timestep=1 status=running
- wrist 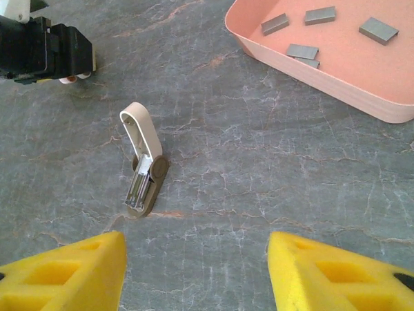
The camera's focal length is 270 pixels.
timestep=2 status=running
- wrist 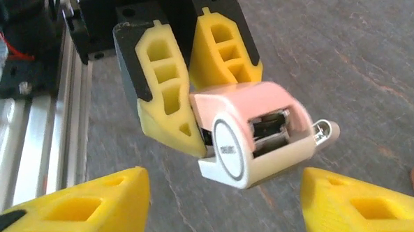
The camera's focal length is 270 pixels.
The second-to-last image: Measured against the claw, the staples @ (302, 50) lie right.
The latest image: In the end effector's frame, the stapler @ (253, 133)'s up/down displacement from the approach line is 0.7 inches up.
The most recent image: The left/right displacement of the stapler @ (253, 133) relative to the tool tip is 0.4 inches right.
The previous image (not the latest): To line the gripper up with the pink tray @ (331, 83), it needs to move 4.0 inches right.
